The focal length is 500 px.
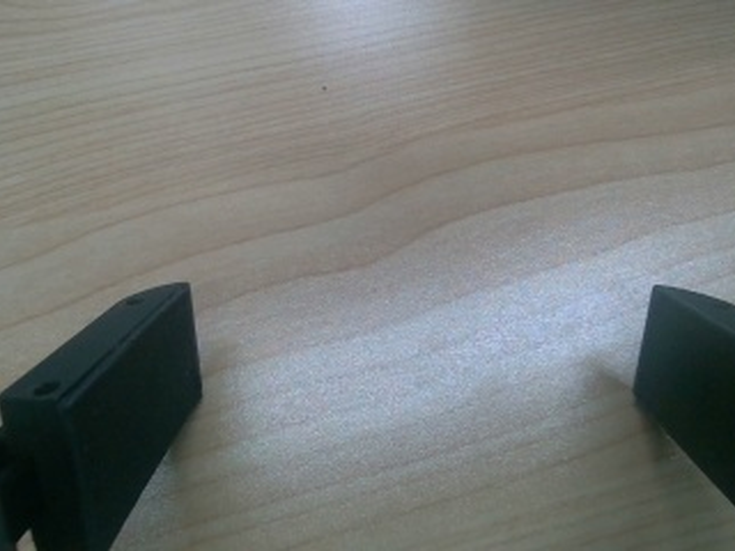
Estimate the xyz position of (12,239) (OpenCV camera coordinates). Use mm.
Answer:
(-84, -8, 118)

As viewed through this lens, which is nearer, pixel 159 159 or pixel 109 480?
pixel 109 480

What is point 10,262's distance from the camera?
115mm

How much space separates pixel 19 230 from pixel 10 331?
0.026 m

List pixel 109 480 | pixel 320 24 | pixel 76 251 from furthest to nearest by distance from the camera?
1. pixel 320 24
2. pixel 76 251
3. pixel 109 480

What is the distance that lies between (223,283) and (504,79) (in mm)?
96

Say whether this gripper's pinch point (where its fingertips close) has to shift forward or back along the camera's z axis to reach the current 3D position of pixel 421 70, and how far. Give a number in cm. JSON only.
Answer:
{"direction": "forward", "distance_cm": 2.9}

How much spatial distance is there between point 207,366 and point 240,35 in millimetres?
103

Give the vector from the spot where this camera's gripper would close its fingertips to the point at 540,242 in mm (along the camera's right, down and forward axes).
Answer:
(30, -15, 3)

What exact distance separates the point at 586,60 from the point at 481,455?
0.117 m

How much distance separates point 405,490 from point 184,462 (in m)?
0.042

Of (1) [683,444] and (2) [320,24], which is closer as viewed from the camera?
(1) [683,444]

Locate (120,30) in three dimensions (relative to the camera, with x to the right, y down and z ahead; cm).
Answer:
(-7.5, -7.5, 15.2)

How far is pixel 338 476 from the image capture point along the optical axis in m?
0.094

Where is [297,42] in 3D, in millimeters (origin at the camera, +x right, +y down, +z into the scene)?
(-21, -70, 149)

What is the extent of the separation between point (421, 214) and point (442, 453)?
55 mm

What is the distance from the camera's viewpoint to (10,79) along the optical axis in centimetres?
14.3

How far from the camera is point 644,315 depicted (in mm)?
108

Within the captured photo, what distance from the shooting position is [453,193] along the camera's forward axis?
0.123 metres

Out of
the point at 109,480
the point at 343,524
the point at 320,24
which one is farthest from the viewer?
the point at 320,24

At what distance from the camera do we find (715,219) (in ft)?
0.391

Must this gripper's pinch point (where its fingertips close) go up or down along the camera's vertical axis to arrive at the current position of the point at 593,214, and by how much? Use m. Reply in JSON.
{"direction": "up", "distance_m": 0.022}

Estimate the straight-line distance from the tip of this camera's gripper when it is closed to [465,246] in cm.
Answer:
1.9

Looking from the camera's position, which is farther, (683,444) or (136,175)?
(136,175)

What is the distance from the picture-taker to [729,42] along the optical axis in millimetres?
148

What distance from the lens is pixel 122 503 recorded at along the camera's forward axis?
0.067m

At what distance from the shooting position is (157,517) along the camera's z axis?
0.299 ft
